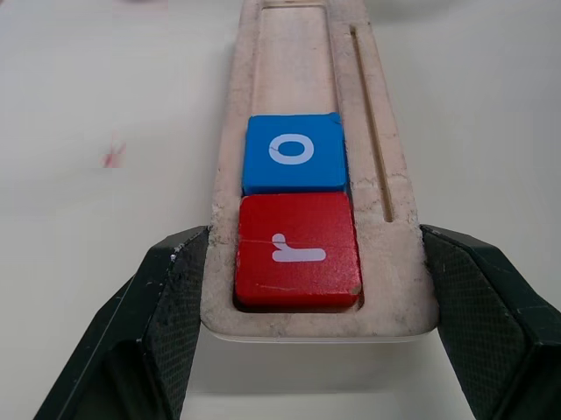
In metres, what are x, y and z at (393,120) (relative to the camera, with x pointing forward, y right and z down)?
(0.119, 0.039, -0.032)

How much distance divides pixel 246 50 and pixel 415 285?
11.8 centimetres

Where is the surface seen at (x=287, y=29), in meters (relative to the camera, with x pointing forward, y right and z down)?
(0.157, 0.003, -0.084)

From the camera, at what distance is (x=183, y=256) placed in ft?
0.247

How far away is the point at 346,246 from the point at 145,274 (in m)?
0.050

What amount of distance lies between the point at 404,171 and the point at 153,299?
8.1 centimetres

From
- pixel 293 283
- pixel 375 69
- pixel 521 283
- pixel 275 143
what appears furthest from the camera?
pixel 375 69

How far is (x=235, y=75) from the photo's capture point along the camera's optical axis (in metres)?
0.140

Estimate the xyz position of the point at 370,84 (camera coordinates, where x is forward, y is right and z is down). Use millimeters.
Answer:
(130, 34, -48)

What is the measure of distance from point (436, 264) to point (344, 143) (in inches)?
1.91

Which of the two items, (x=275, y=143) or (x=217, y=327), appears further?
(x=275, y=143)

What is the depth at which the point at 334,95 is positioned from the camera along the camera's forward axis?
13.0cm

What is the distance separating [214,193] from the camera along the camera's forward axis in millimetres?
106

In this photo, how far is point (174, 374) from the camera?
0.068 m

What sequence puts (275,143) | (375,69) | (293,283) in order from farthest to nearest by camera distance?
(375,69)
(275,143)
(293,283)

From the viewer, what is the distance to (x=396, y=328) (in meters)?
0.082

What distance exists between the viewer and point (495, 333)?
2.52 inches

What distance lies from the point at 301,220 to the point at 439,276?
0.123 feet

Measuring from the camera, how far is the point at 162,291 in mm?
65

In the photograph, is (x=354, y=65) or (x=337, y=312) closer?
(x=337, y=312)

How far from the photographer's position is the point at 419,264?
3.57 inches

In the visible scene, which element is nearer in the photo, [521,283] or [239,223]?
[521,283]

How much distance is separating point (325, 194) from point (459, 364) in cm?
5.3
